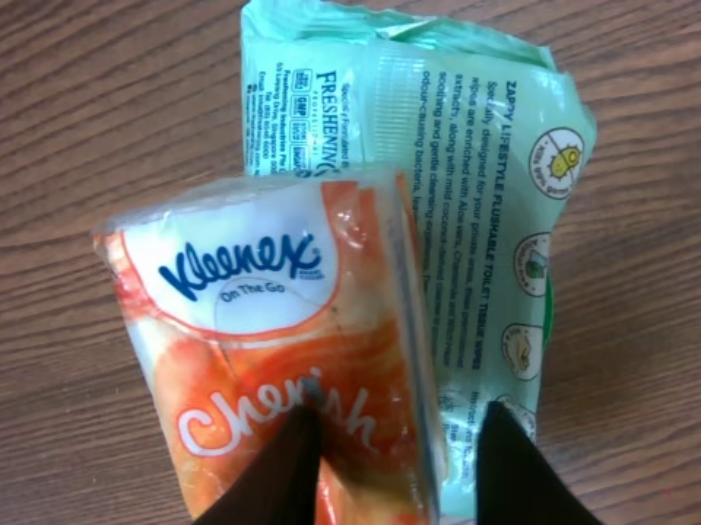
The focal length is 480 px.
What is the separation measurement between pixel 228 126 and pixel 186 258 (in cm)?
14.2

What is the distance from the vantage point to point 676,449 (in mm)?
202

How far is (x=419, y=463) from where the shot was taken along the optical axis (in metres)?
0.09

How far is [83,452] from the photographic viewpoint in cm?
24.2

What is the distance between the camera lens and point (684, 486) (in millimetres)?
204

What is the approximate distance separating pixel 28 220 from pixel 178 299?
0.19 m

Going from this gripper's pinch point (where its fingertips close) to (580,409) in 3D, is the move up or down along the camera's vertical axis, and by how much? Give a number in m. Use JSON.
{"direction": "down", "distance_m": 0.032}

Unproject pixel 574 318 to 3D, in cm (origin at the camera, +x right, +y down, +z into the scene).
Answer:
(9.8, 2.5, 20.0)

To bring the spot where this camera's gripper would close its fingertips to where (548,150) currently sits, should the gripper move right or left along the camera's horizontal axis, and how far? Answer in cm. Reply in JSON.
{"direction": "right", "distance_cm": 3.1}

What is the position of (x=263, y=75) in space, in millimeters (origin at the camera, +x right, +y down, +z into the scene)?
(-17, -38, 98)

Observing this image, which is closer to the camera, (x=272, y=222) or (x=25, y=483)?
(x=272, y=222)

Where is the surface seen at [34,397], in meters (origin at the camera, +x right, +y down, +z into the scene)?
(-0.152, 0.065, 0.241)

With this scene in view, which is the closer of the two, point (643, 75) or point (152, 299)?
point (152, 299)

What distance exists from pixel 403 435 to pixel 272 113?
2.69 inches

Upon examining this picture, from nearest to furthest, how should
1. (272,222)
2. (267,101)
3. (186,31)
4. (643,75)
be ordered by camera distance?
(272,222) → (267,101) → (643,75) → (186,31)

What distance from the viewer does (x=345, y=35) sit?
0.10 metres

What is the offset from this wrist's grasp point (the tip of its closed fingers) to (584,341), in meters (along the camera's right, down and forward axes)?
(0.096, 0.001, 0.106)

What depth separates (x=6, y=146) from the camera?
0.22 meters

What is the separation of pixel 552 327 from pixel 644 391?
0.05 metres

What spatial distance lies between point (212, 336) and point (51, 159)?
0.600 ft

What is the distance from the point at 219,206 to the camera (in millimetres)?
79

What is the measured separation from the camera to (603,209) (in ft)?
0.63

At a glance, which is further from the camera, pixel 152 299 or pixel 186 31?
pixel 186 31

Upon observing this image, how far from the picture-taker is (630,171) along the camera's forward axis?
7.37 inches

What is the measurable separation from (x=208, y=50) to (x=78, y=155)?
75 mm

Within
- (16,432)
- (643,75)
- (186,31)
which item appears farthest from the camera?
(16,432)

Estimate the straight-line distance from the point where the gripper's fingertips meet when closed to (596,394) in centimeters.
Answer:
15.2
